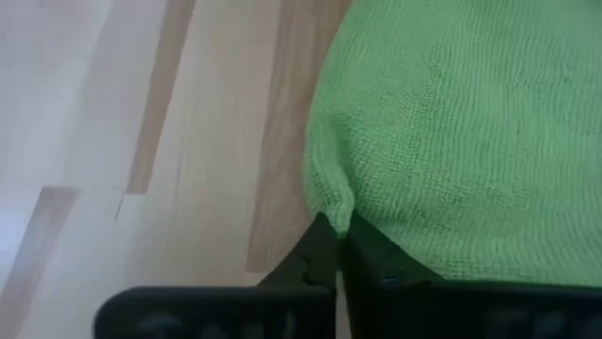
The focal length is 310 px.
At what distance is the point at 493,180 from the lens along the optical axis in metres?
0.109

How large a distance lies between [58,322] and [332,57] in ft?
0.450

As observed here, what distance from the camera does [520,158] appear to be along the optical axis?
0.367 feet

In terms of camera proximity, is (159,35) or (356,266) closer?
(356,266)

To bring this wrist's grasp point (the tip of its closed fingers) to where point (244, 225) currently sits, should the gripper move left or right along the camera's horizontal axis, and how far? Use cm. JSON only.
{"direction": "left", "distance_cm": 3.1}

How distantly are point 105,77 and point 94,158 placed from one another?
0.122ft

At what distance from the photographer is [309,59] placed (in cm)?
12.9

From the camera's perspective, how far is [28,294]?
0.341 ft

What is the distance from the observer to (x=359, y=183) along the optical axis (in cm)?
10.9

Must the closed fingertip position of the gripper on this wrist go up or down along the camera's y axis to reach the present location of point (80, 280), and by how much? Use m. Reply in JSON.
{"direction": "down", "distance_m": 0.019}

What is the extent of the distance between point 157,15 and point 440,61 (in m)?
0.127

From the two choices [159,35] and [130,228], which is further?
[159,35]

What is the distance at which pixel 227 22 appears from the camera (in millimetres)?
137

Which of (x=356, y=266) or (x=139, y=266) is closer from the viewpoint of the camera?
(x=356, y=266)

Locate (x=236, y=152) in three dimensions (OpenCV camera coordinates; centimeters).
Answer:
(-2.5, -0.7, 11.7)

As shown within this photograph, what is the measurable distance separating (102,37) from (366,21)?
11.8 cm

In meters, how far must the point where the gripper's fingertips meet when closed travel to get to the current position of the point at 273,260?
0.024

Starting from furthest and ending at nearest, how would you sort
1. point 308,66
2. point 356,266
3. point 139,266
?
1. point 308,66
2. point 139,266
3. point 356,266

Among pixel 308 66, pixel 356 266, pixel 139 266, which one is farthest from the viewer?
pixel 308 66

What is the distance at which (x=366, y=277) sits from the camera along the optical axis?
67 mm

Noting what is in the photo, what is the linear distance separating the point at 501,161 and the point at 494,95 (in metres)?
0.028

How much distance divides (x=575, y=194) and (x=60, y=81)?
0.208m

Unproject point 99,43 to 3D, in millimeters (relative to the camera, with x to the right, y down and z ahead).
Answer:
(-91, -57, 136)

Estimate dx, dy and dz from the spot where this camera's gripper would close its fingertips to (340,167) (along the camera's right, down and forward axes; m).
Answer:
(0.004, -0.020, 0.002)

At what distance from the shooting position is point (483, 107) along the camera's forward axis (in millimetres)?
118

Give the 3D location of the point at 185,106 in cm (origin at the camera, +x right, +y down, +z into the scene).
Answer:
(-4.7, -2.6, 12.4)

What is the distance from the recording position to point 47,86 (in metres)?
0.130
